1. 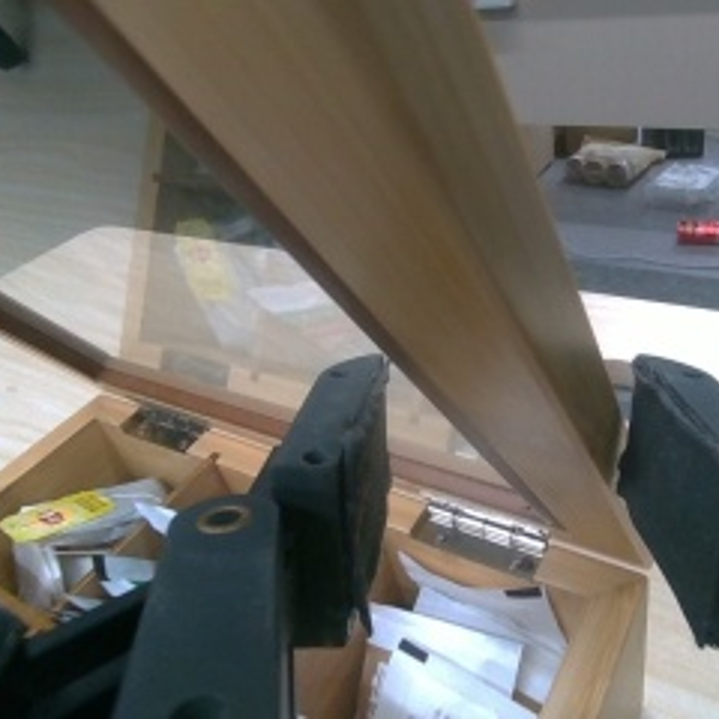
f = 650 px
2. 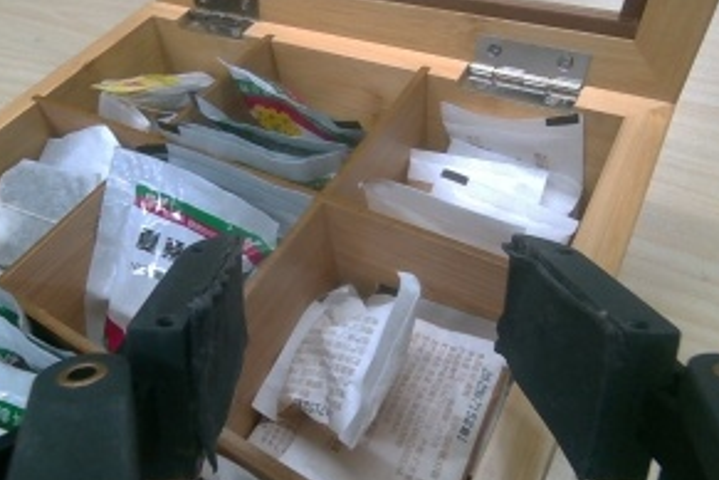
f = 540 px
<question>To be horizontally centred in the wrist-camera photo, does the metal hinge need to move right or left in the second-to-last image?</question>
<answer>left</answer>
